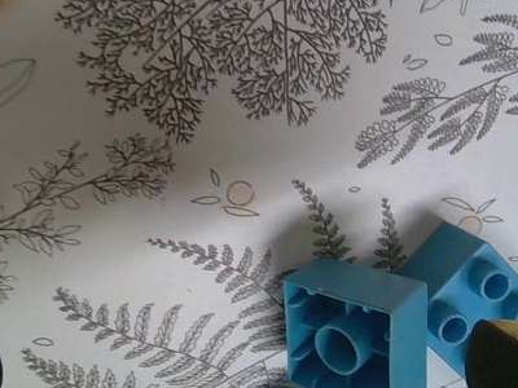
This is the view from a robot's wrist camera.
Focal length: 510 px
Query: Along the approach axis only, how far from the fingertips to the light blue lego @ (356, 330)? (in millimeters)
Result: approximately 25 millimeters
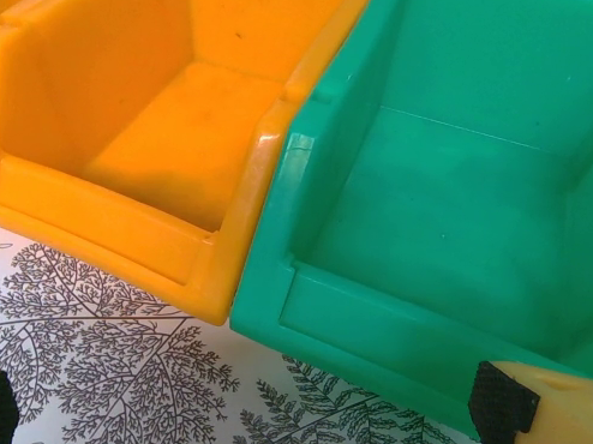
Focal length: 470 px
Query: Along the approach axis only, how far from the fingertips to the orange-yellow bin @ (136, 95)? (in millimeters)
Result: approximately 189 millimeters
